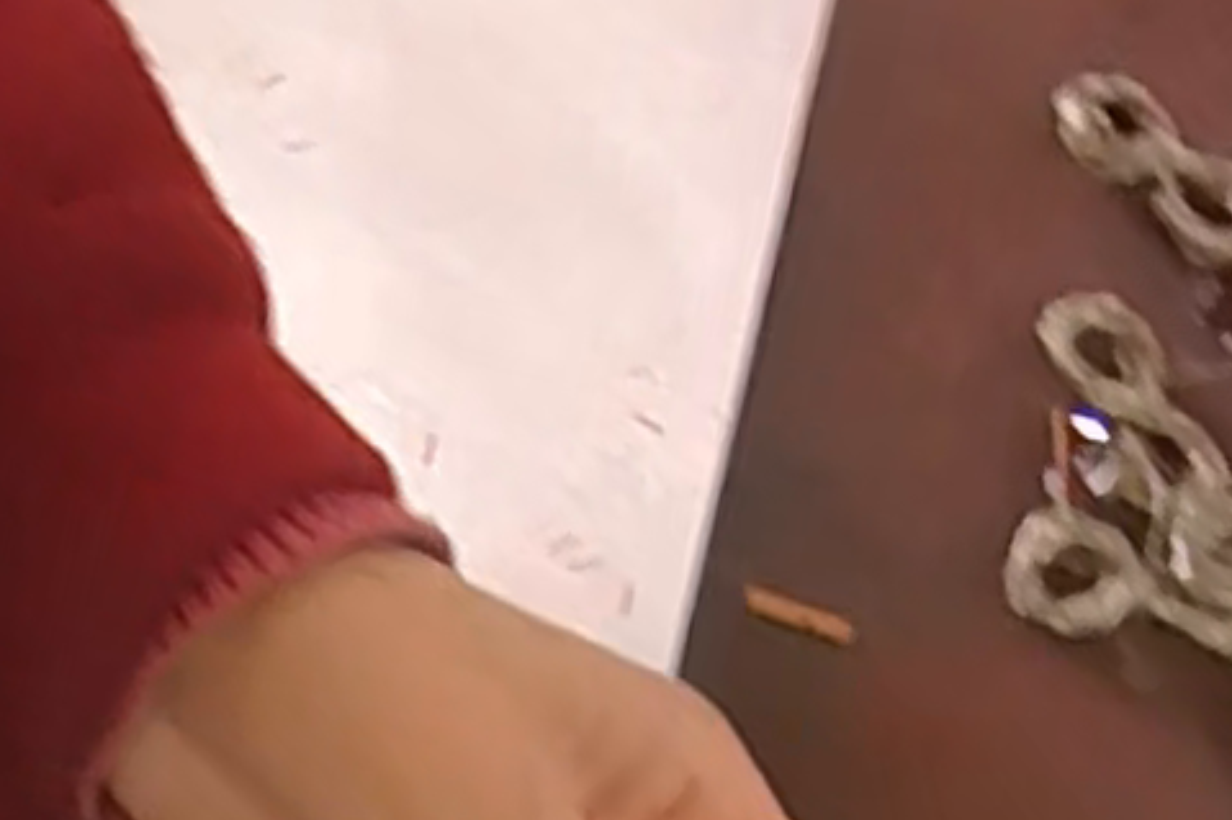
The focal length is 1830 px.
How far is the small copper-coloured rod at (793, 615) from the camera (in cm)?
36.0
